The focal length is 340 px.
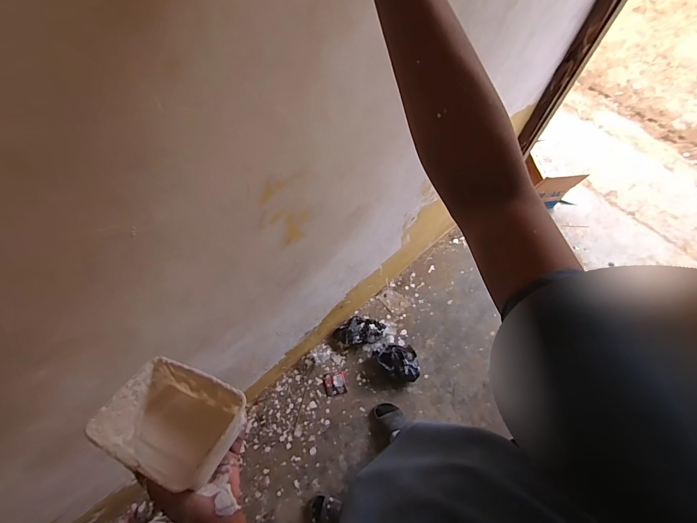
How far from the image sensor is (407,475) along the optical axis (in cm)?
36.6

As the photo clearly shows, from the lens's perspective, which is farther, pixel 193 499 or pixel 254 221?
pixel 254 221

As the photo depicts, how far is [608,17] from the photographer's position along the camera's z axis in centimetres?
96.2

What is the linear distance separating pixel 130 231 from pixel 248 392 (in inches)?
43.01

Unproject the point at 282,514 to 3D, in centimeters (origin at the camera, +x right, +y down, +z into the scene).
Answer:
(-24.2, 92.3, 123.4)

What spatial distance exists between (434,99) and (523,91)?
98.6cm

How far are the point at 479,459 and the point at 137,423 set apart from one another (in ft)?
1.467

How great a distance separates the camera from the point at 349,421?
136.8cm

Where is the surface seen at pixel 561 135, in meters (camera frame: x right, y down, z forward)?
(1.251, -0.738, 1.983)

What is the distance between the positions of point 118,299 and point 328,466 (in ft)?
3.598

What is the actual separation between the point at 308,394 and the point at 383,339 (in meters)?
0.394

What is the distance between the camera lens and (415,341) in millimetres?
1502

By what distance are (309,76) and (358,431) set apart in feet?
4.276

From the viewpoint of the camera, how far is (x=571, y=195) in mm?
1868

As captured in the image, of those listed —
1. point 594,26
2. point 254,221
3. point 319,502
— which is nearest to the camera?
point 254,221

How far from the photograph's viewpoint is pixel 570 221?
1868mm

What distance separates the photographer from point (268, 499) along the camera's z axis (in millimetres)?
1246

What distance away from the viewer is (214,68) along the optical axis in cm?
36.0

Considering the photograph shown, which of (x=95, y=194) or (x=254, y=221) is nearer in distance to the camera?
(x=95, y=194)

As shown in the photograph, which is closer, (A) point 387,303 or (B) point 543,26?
(B) point 543,26

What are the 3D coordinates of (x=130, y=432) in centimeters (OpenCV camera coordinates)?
(-29.5, 23.2, 45.8)

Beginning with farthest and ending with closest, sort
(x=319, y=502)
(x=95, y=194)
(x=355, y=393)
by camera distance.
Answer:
(x=355, y=393) > (x=319, y=502) > (x=95, y=194)

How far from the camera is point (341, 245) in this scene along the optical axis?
91.8 centimetres
